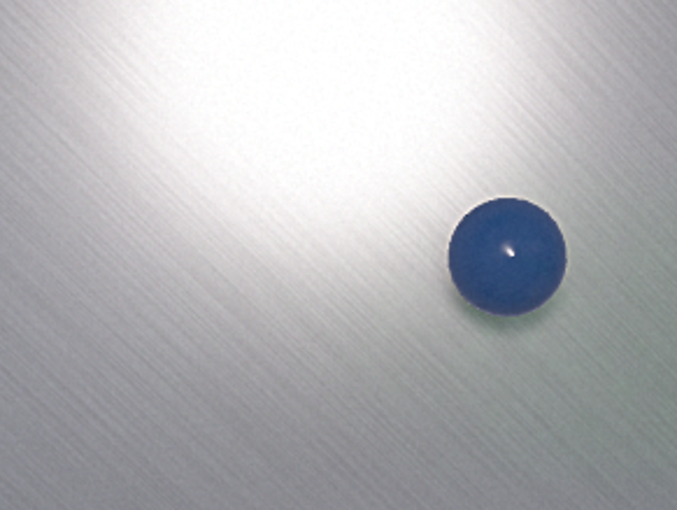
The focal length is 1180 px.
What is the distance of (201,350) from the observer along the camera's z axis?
0.372 meters

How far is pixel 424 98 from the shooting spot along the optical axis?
0.371 m

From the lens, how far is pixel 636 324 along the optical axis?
1.214 ft

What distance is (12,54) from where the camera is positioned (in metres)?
0.373

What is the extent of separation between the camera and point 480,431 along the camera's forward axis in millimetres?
371

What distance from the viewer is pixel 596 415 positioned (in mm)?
370

